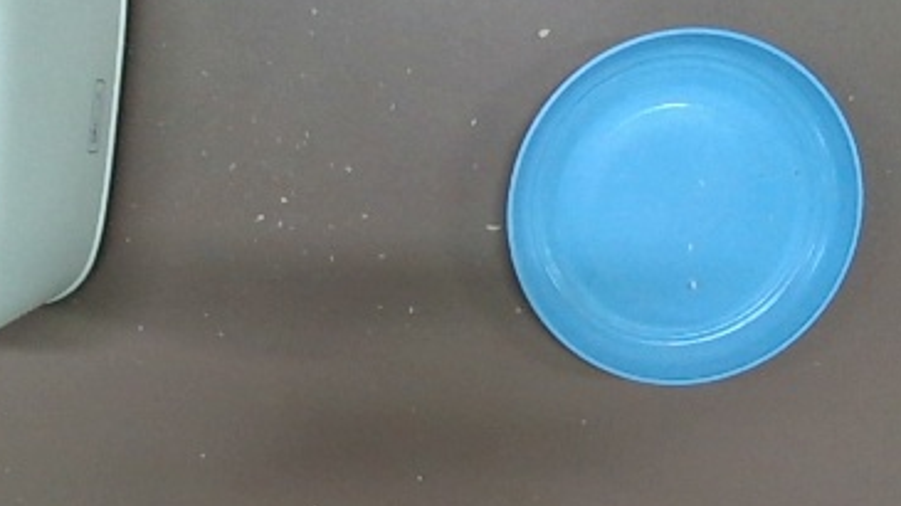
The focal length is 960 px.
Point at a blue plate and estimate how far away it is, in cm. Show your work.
Location: (687, 196)
Edge pixels: (686, 30), (686, 383)
Size in the image = 383 - 30 = 353 px
Physical size: about 19.8 cm
Distance = focal length * physical size / size in the image = 960 * 19.8 / 353 = 53.8 cm
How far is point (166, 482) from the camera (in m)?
0.587
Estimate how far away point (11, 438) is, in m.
0.575
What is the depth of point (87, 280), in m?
0.550
